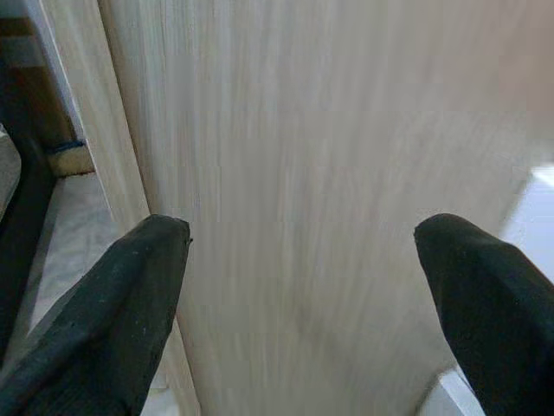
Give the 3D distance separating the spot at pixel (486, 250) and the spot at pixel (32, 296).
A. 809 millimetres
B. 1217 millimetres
B
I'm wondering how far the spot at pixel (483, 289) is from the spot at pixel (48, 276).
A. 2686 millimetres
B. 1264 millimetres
B
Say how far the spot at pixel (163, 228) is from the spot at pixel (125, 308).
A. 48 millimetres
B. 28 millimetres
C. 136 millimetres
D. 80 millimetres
B
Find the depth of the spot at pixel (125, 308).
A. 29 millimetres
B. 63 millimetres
B
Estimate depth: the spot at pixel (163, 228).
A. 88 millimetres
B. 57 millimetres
A
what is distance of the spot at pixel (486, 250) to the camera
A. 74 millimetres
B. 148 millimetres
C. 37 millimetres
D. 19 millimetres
A
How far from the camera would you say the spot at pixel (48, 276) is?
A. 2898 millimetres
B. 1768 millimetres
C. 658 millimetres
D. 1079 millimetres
D
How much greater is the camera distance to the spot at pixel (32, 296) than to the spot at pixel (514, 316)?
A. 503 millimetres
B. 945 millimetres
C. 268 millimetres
B
